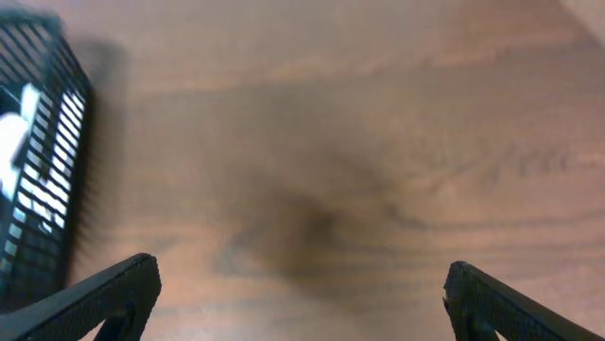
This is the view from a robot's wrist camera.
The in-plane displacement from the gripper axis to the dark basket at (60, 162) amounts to 225 millimeters left and 41 millimeters down.
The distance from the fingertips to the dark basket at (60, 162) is 296 millimeters.
